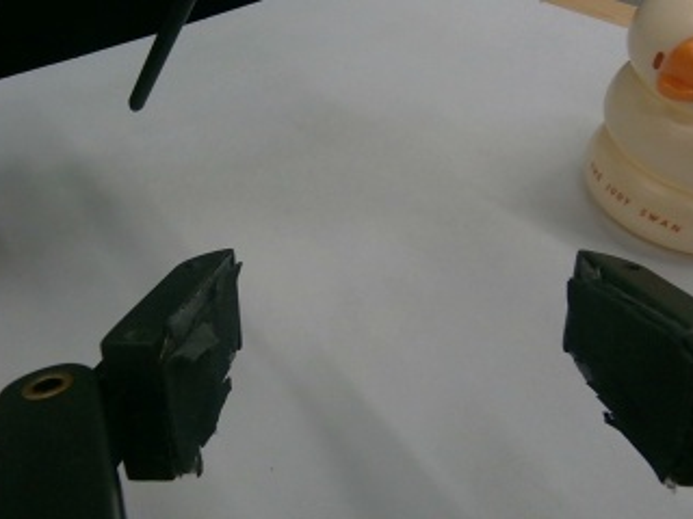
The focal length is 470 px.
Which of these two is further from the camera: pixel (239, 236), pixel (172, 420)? Pixel (239, 236).
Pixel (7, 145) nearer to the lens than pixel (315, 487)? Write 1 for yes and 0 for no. 0
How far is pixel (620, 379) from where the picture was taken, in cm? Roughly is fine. 8 cm.
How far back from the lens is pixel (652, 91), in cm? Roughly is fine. 19 cm.
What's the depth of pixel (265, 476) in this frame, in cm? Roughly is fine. 17 cm.
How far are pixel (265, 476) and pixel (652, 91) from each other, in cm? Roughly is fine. 21 cm.
